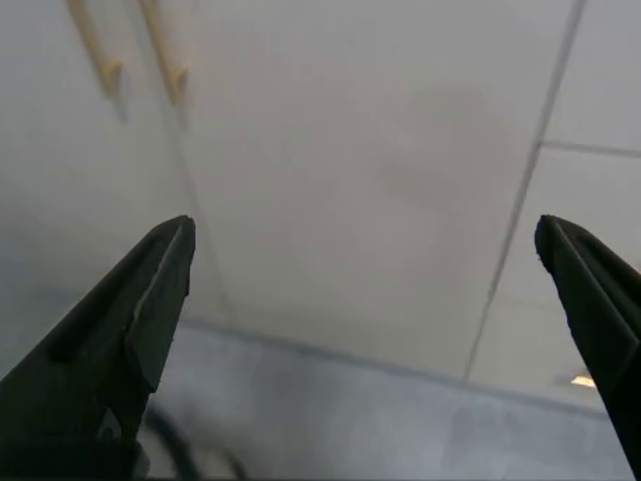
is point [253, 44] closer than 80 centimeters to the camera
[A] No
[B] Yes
B
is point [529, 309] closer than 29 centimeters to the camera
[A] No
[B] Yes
A
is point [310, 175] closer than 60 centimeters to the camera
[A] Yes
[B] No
A
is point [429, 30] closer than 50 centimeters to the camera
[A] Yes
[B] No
A
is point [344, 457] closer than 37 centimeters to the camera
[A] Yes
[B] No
B
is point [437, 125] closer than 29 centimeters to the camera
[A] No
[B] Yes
A
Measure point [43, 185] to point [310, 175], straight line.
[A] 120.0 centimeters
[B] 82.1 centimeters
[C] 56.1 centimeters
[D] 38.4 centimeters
D
